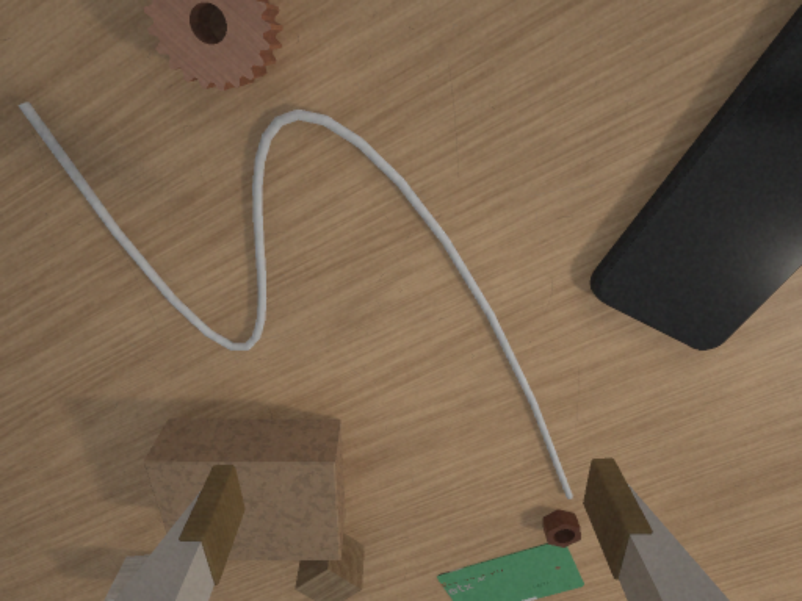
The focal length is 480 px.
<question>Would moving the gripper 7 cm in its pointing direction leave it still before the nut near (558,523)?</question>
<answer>Yes</answer>
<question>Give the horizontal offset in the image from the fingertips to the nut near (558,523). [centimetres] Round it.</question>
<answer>9 to the right</answer>
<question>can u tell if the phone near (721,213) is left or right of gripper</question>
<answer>right</answer>
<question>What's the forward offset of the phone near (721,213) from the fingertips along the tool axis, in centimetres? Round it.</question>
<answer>9</answer>
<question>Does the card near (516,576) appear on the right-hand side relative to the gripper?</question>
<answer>Yes</answer>
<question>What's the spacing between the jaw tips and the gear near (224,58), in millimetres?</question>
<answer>142</answer>
